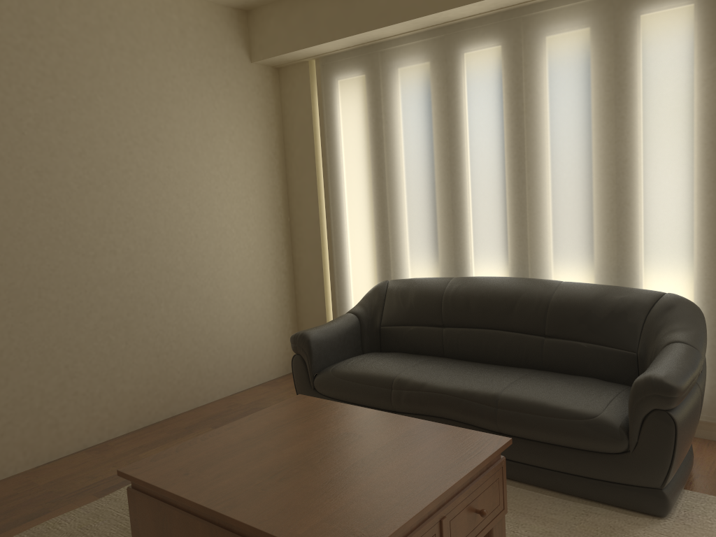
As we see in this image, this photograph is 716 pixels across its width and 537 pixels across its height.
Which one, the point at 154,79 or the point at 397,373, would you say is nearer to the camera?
the point at 397,373

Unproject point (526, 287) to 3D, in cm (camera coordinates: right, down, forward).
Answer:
(101, 12, 372)

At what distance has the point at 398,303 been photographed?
4.23m

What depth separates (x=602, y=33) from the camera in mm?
3568

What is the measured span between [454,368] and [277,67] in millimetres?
3001

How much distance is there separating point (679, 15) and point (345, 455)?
288cm

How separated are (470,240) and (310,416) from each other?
190cm

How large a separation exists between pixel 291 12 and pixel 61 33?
5.38 feet

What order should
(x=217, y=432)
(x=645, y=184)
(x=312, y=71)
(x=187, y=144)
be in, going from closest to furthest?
(x=217, y=432) → (x=645, y=184) → (x=187, y=144) → (x=312, y=71)

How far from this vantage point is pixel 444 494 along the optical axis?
2.10 m

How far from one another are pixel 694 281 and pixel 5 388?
3953mm

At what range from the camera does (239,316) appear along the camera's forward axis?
494 cm

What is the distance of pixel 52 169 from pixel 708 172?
148 inches

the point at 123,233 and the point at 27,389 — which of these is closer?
the point at 27,389

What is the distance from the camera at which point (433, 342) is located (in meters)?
4.02

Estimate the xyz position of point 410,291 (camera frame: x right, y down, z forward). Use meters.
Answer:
(0.35, 0.16, 4.21)

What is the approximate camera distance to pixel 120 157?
411 centimetres

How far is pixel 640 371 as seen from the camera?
3.26m

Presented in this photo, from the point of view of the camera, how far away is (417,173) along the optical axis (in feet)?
14.7

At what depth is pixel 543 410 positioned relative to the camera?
9.81 feet

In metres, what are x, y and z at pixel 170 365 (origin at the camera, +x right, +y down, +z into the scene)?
(-1.35, 0.69, 4.44)

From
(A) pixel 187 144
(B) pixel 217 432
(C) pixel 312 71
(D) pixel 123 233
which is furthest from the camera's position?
(C) pixel 312 71

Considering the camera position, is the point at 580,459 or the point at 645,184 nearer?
the point at 580,459
